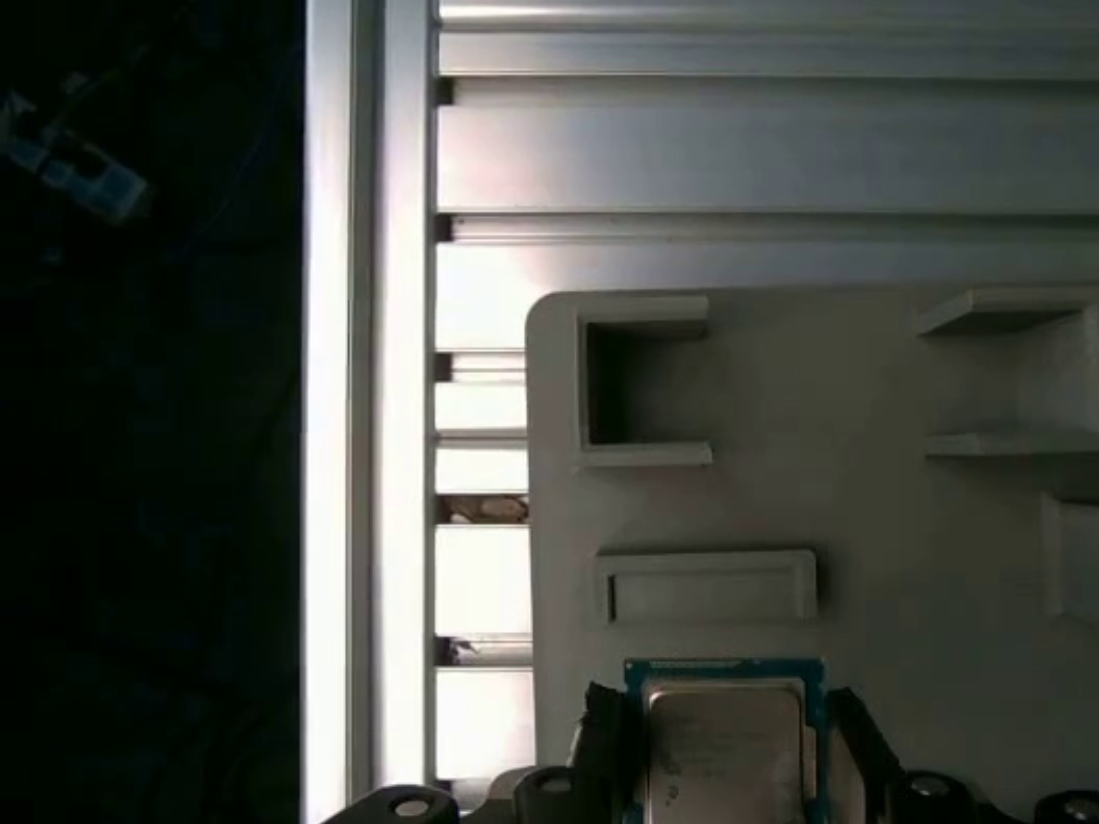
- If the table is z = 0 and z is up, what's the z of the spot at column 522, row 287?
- Roughly 0.0 cm.
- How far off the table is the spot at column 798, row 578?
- Roughly 1.6 cm.
